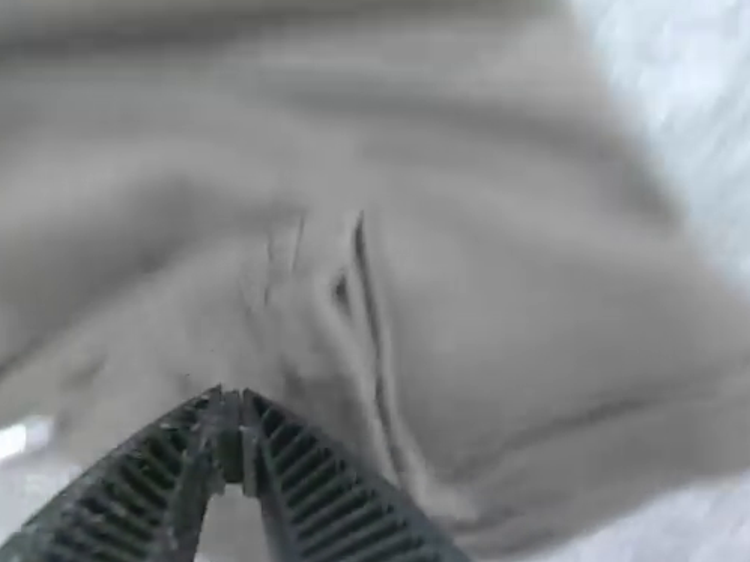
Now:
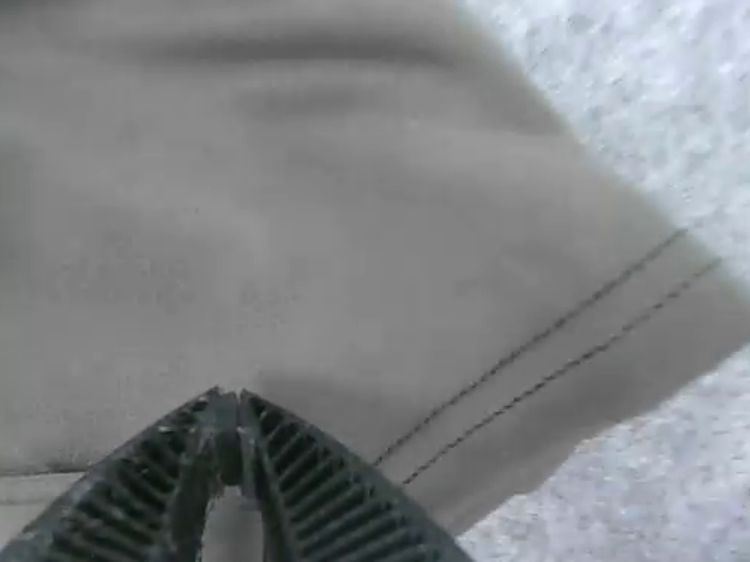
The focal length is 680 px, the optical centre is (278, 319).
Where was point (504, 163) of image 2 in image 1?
[620, 235]
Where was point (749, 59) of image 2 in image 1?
out of view
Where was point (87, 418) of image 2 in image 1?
hidden
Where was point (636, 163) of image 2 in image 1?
[745, 246]
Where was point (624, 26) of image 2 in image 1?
out of view
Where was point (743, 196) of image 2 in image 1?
out of view
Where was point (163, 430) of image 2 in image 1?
on the gripper
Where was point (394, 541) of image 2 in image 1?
on the gripper
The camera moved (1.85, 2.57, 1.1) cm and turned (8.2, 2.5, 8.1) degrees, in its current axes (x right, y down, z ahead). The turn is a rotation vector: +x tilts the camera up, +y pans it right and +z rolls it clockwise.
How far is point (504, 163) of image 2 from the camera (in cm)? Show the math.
Match in image 1: (620, 235)
Lens distortion: small
Without the rotation = (620, 235) rotated by (-8.2, -2.5, -8.1) degrees = (572, 289)
Disparity in y = 289 - 163 = 126 px
Pixels from centre = 289 - 319 = -30 px
Depth = (focal length * move down - pixels from centre * move ahead) / disparity = (680 * 2.57 - (-30) * 1.1) / 126 = (1747.6 - (-33)) / 126 = 1780.6 / 126 = 14.1 cm
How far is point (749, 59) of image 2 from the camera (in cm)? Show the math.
Match in image 1: out of view, so can't triangulate
Depth by eye ~ 14.3 cm
